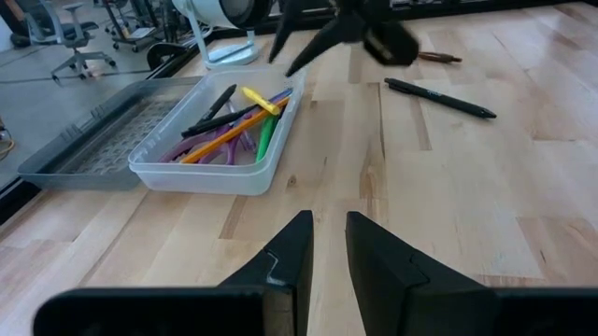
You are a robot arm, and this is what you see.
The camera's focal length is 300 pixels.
The orange stick is positioned to the gripper's left.
Compared with the jaws, the black pen seen at (402, 87) is off to the right.
The forward offset of the orange stick from the gripper's fingertips along the tool axis is 7.4 in.
